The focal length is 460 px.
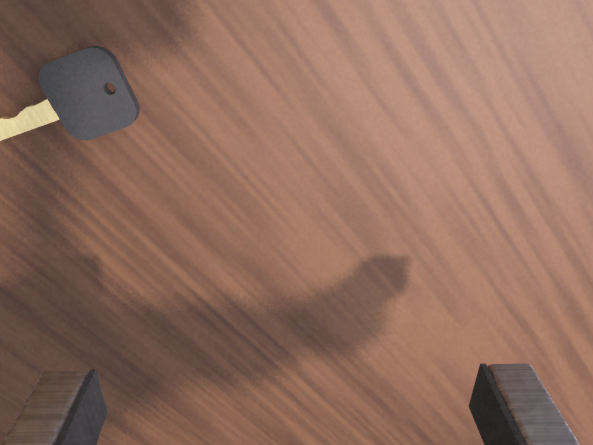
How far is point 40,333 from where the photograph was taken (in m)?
0.211

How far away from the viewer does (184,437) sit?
0.803 feet

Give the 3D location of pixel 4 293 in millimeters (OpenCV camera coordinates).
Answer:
(-128, 31, 200)

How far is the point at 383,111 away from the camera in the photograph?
0.160 m

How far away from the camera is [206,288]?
0.197m

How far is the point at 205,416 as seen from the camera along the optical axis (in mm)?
237

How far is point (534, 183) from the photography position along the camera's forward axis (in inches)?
6.78

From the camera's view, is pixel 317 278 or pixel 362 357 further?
pixel 362 357

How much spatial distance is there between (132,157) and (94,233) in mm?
39

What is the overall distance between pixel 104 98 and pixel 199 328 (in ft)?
0.350

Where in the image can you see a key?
(76, 99)

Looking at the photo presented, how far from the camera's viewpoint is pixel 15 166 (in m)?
0.171

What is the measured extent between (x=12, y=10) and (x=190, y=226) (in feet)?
0.304

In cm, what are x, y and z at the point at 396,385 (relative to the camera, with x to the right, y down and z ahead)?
(4.8, 7.9, 22.4)

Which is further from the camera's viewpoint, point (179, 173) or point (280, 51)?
point (179, 173)

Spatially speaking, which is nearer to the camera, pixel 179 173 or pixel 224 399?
pixel 179 173

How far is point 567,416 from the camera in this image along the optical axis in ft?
0.764

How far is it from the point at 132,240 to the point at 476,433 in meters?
0.196
